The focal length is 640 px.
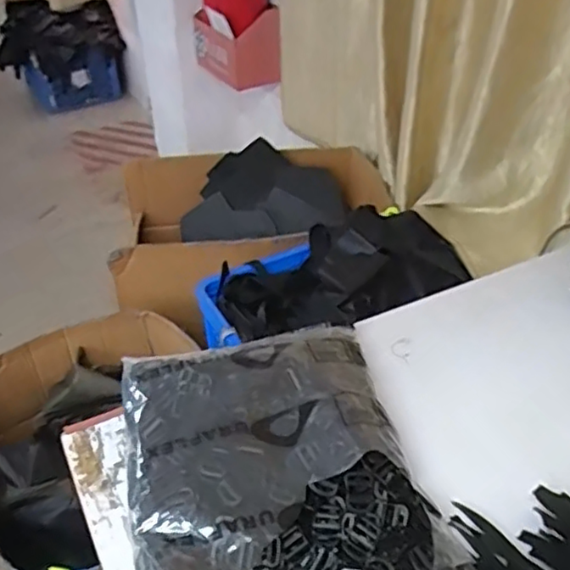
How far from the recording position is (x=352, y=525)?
550 mm

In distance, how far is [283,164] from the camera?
1.55m

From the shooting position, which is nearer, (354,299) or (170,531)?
(170,531)

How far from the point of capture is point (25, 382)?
1157 mm

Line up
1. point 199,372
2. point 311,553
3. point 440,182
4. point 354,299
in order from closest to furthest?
point 311,553
point 199,372
point 354,299
point 440,182

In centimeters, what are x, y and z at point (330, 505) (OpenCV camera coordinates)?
(4.0, 19.5, 55.5)

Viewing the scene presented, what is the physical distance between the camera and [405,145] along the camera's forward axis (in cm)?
131.5

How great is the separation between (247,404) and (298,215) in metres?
0.99

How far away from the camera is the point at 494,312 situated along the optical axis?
822 mm

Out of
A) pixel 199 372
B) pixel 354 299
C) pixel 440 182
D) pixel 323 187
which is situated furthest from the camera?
pixel 323 187

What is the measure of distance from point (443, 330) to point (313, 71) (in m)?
1.10

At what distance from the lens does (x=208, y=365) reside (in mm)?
660

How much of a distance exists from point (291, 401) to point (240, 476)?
89mm

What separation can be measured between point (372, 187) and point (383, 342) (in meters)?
0.86

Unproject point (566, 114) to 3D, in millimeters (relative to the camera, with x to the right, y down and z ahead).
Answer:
(452, -273, 1060)

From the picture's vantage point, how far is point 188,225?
1.59 metres

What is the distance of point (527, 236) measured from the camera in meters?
1.14

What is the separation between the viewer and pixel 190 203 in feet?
5.22

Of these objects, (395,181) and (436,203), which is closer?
(436,203)

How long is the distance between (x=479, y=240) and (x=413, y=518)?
714 mm

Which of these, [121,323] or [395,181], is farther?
[395,181]

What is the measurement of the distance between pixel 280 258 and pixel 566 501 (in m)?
0.73

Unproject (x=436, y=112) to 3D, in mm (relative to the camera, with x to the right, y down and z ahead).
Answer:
(289, -328, 1254)
